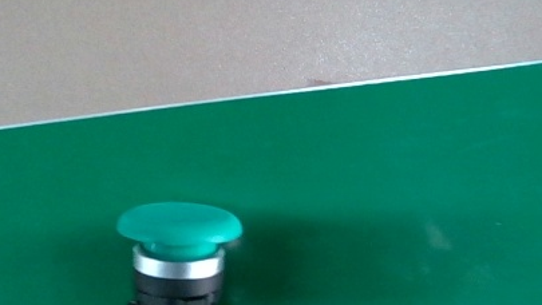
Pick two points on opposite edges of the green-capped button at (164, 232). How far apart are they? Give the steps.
Actual size ≈ 3.9 cm
Opposite edges: (118, 232), (241, 232)
Apparent size = 241 − 118 = 123 px
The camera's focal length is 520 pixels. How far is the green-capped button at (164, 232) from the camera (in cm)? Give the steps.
Depth = focal length × actual size / apparent size = 520 × 3.9 / 123 = 16.5 cm
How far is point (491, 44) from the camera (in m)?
0.24
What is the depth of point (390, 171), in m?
0.18
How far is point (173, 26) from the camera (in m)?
0.25
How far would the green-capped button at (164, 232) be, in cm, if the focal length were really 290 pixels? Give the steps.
Depth = focal length × actual size / apparent size = 290 × 3.9 / 123 = 9.2 cm
